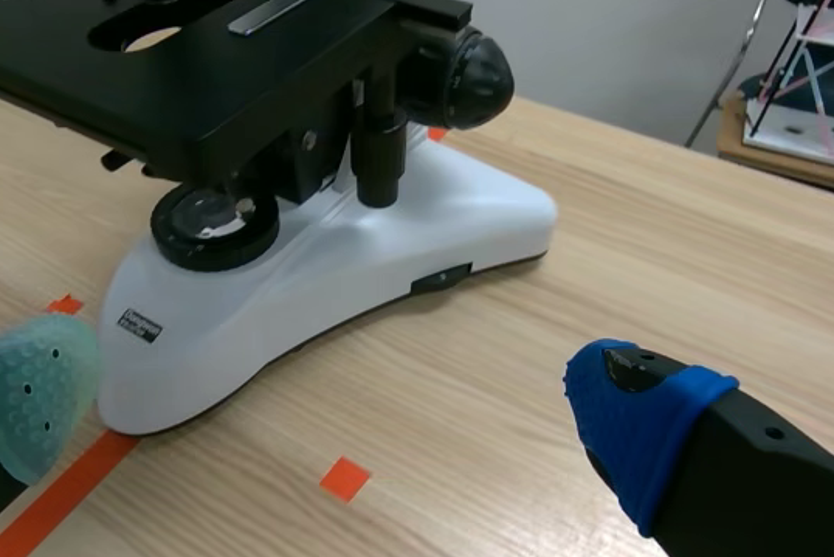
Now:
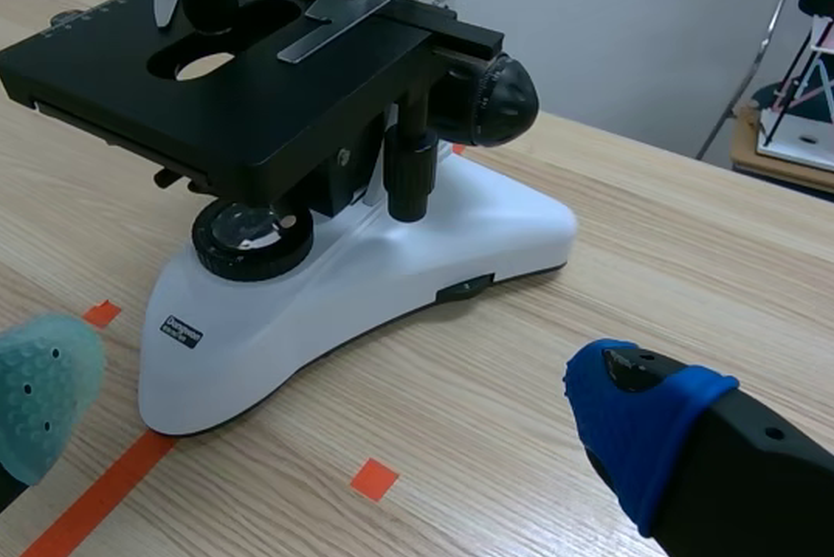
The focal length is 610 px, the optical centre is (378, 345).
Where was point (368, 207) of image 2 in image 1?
[338, 193]
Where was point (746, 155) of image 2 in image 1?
[732, 146]
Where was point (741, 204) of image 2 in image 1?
[727, 191]
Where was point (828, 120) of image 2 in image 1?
[814, 110]
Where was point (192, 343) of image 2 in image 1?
[151, 337]
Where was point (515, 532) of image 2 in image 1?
[492, 533]
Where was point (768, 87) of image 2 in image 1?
[753, 78]
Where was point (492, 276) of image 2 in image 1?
[469, 266]
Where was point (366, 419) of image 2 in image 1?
[338, 416]
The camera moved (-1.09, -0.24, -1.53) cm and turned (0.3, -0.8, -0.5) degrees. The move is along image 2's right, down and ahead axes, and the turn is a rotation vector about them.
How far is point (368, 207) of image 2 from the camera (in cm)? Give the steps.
Match in image 1: (338, 193)
Lens distortion: small
Without the rotation = (338, 193) rotated by (-0.3, 0.8, 0.5) degrees = (348, 196)
Shift in x = 348 − 368 = -20 px
Pixels from centre = 348 − 378 = -30 px
Depth = (focal length × move right − pixels from centre × move ahead) / shift = (610 × (-1.09) − (-30) × (-1.53)) / (-20) = (-664.9 − 45.9) / (-20) = -710.8 / (-20) = 35.5 cm
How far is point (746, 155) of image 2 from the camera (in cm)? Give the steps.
Match in image 1: (732, 146)
Lens distortion: small
Without the rotation = (732, 146) rotated by (-0.3, 0.8, 0.5) degrees = (745, 151)
Shift in y = 151 − 155 = -4 px, too small to triangulate
Depth by eye ≈ 103.5 cm
